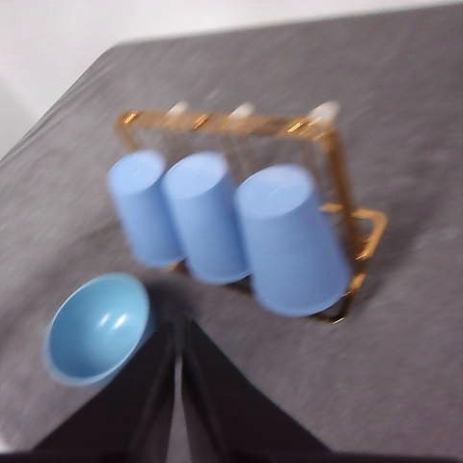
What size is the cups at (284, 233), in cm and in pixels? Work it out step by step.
Physical size ≈ 12.3 cm
Endpoints: (261, 171), (314, 312)
Size in pixels = sqrt((314 - 261)^2 + (312 - 171)^2) = 151 px
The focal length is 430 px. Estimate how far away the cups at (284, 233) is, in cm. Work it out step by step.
Distance from the camera = focal length * physical size / size in pixels = 430 * 12.3 / 151 = 35.0 cm
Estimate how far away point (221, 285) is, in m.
0.472
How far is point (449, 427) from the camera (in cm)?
30.8
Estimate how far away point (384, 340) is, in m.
0.364
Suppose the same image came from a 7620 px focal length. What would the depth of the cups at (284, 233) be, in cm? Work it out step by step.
Distance from the camera = focal length * physical size / size in pixels = 7620 * 12.3 / 151 = 620.7 cm
